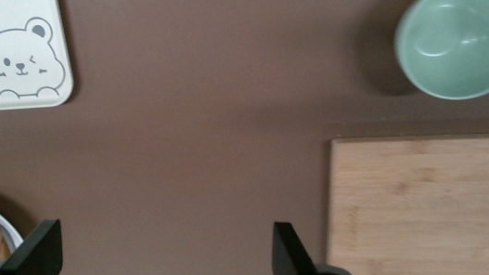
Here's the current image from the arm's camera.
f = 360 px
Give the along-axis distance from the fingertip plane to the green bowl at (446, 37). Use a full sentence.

The gripper's remaining advance to be level with the green bowl at (446, 37) is 9.0 in.

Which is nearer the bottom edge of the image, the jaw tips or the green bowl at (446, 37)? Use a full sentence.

The jaw tips are nearer the bottom of the image than the green bowl at (446, 37).

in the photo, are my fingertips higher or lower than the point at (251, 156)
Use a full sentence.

The fingertips are lower in the photo.

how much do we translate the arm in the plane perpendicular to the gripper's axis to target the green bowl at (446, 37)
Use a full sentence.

Aligning the claw with the green bowl at (446, 37) in the gripper's own frame takes 11.2 in right and 4.0 in up.

